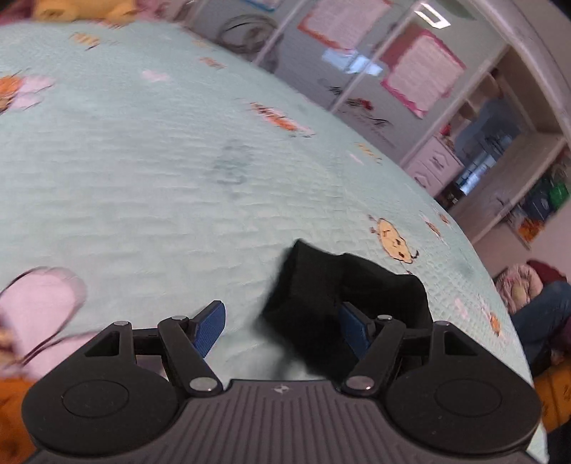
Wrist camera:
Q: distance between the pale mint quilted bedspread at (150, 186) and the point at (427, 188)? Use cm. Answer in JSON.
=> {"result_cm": 221.9}
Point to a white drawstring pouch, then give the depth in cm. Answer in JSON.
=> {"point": null, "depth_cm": null}
